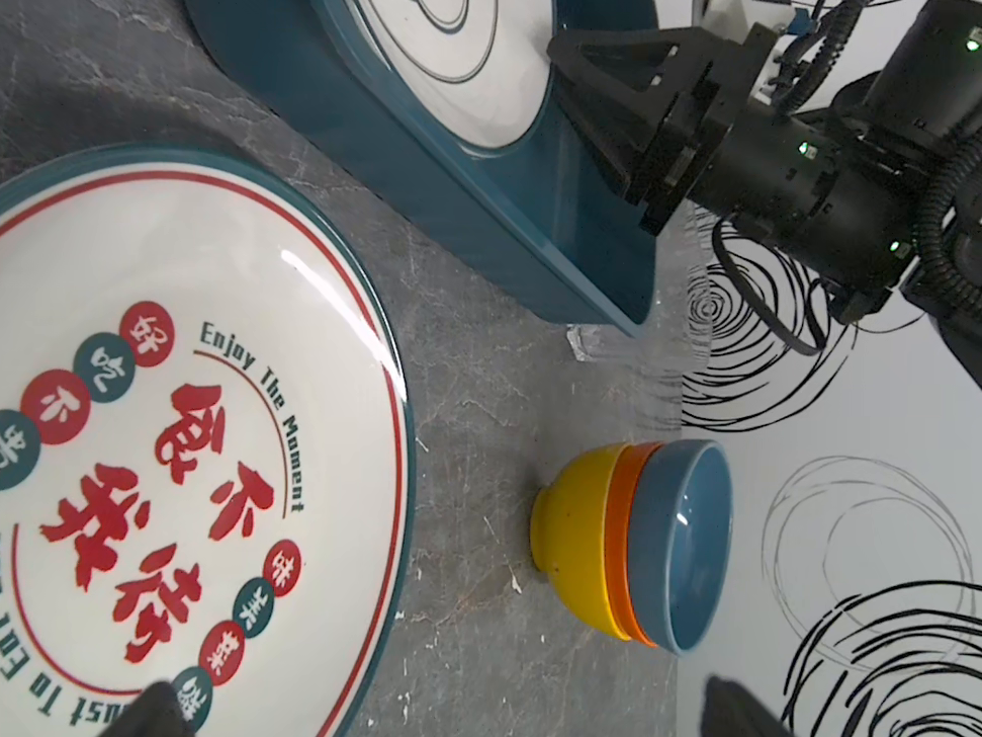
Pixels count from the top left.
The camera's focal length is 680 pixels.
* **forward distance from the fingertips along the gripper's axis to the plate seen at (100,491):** 9 centimeters
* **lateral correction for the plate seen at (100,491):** left
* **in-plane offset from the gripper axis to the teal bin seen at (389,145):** left 2 centimeters; up 3 centimeters
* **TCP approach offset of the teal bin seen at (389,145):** 19 centimeters
